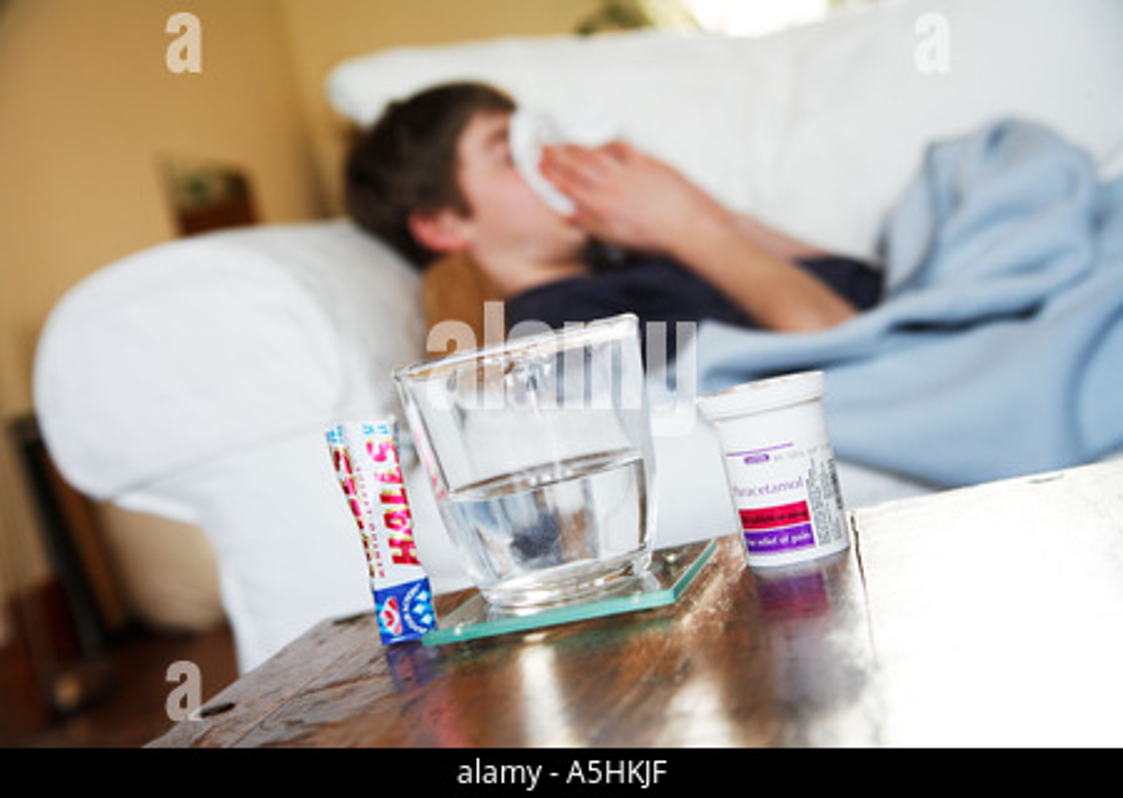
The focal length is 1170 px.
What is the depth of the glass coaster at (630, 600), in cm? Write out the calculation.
Edge pixels: (426, 633), (702, 569)
Real size ≈ 12.3 cm
Size in the image = √((702 - 426)² + (633 - 569)²) = 283 px
Depth = focal length × real size / size in the image = 1170 × 12.3 / 283 = 50.9 cm
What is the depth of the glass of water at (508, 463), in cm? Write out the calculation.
Edge pixels: (510, 339), (577, 600)
Real size ≈ 11.6 cm
Size in the image = √((577 - 510)² + (600 - 339)²) = 269 px
Depth = focal length × real size / size in the image = 1170 × 11.6 / 269 = 50.5 cm
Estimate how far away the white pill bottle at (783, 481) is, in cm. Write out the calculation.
Edge pixels: (762, 379), (799, 564)
Real size ≈ 8.4 cm
Size in the image = √((799 - 762)² + (564 - 379)²) = 189 px
Depth = focal length × real size / size in the image = 1170 × 8.4 / 189 = 52.0 cm
